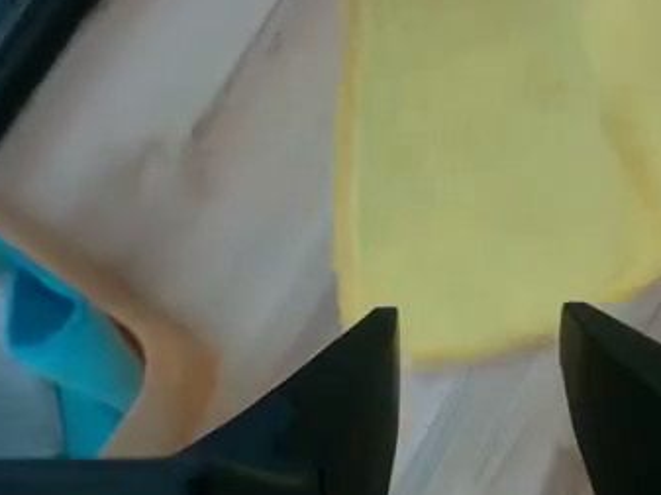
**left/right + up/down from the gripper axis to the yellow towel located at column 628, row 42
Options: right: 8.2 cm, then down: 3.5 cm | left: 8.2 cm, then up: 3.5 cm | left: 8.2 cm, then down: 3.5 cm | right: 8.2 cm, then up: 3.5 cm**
right: 8.2 cm, then up: 3.5 cm

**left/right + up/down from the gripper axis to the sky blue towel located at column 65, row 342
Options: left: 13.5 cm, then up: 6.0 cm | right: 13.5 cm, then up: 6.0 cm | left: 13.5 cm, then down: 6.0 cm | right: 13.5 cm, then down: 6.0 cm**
left: 13.5 cm, then down: 6.0 cm

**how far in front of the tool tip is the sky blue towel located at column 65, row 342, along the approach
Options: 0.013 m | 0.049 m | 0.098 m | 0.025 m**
0.098 m

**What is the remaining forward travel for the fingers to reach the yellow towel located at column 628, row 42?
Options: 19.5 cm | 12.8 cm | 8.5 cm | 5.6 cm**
19.5 cm

